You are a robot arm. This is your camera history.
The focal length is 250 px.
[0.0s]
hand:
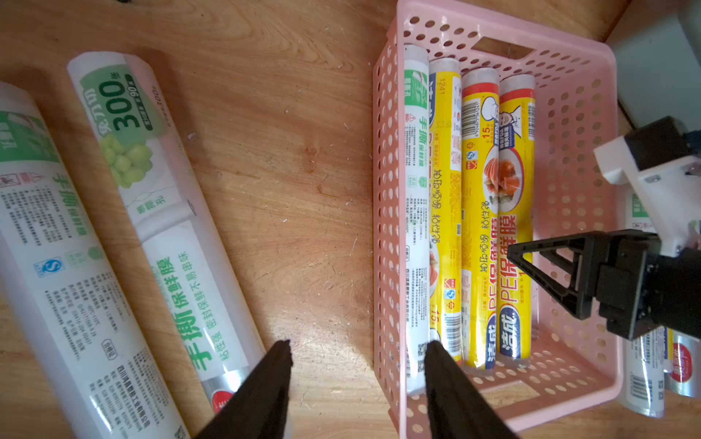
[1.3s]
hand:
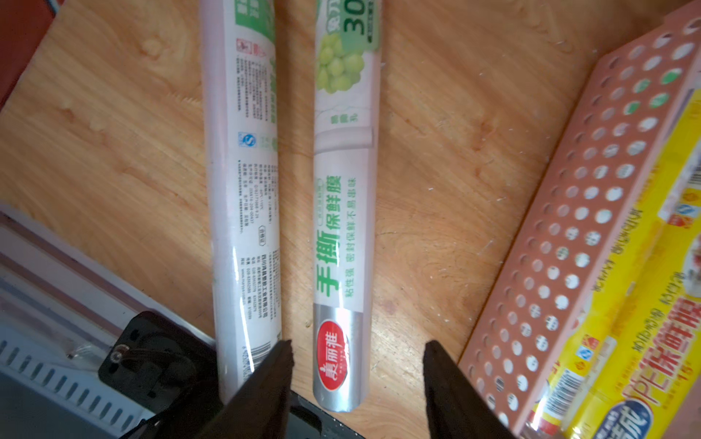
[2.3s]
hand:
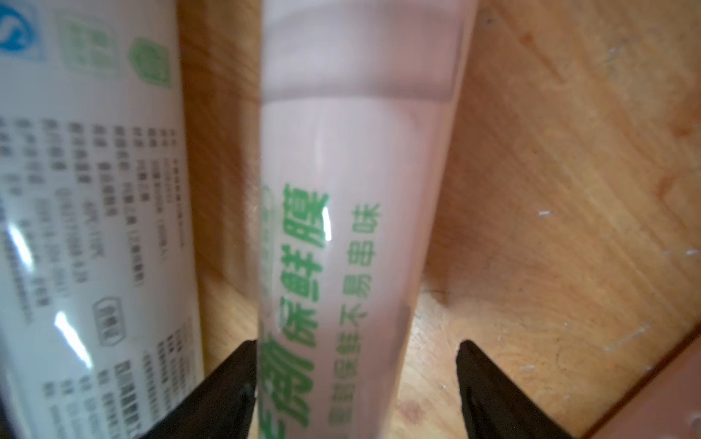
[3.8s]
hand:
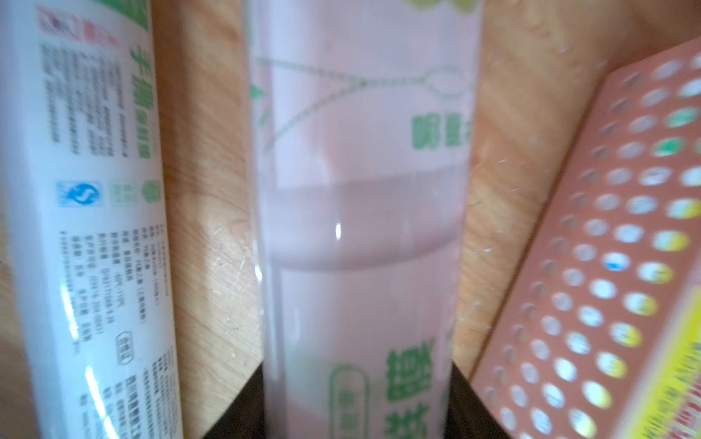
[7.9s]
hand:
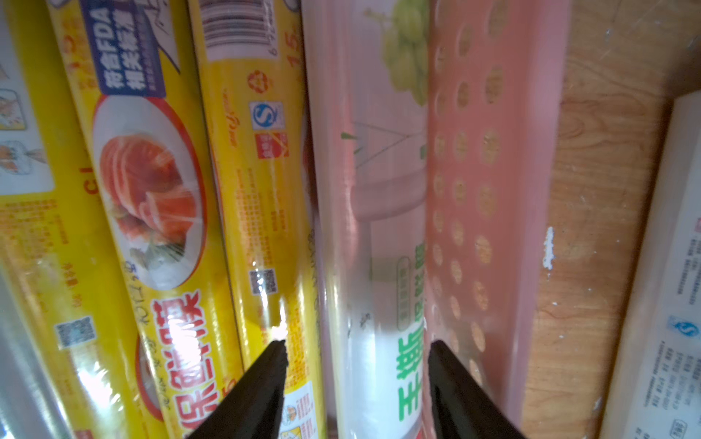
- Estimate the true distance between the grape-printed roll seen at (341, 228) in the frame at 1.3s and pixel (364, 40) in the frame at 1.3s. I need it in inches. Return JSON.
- {"value_in": 4.6}
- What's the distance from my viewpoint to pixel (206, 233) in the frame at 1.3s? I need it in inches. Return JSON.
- {"value_in": 8.4}
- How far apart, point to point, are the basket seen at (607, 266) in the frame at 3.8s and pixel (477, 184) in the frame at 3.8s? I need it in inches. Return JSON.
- {"value_in": 3.0}
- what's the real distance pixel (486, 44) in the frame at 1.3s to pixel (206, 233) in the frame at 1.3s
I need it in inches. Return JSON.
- {"value_in": 11.2}
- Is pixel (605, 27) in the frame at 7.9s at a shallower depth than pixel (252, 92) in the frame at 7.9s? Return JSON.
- {"value": false}
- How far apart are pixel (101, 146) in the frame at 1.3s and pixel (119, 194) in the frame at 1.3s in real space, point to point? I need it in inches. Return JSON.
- {"value_in": 1.5}
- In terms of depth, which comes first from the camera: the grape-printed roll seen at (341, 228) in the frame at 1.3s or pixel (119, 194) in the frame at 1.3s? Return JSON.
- {"value": "grape-printed roll seen at (341, 228) in the frame at 1.3s"}
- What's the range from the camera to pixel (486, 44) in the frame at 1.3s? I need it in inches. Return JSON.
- {"value_in": 8.2}
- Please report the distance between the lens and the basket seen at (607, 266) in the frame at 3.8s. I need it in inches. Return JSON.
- {"value_in": 5.1}
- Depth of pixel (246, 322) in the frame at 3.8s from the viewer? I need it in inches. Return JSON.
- {"value_in": 6.0}
